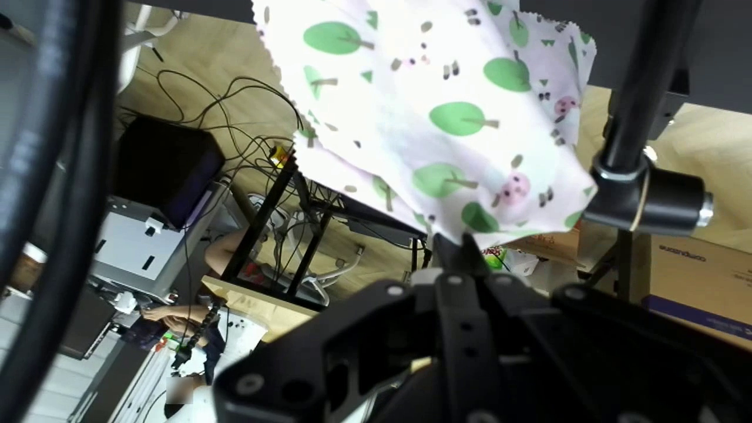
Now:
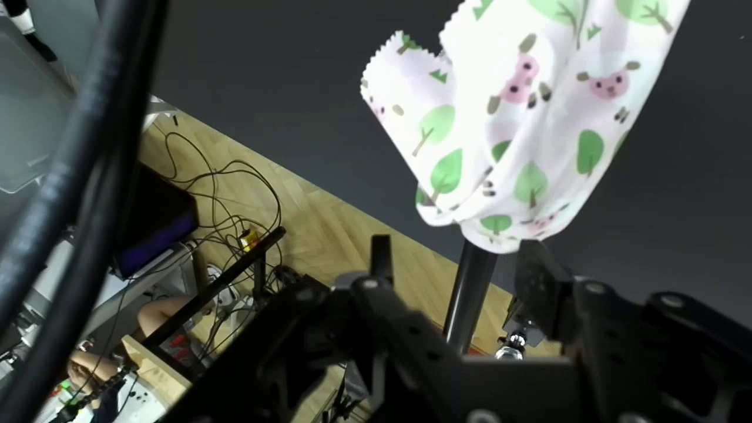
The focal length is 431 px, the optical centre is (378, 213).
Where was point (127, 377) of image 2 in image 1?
[219, 312]
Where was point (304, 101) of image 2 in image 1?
out of view
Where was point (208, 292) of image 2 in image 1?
[259, 220]
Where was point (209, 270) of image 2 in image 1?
[251, 199]
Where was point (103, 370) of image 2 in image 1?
[196, 314]
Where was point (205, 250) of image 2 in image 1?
[241, 182]
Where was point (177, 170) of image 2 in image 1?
[182, 110]
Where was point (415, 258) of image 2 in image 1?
hidden
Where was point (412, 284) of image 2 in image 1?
hidden
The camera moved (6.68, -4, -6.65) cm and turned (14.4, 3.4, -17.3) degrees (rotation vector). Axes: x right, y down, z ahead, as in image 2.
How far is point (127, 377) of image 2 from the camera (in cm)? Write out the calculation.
Same point in image 1: (219, 312)
Lens distortion: small
Corrected for the turn = (219, 312) rotated by (-14.4, -3.4, 17.3) degrees = (133, 374)
Shift in x = 133 - 127 = 6 px, too small to triangulate
Estimated depth ≈ 181.3 cm
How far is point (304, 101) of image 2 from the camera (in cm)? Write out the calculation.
Same point in image 1: out of view, so can't triangulate
Estimated depth ≈ 54.0 cm
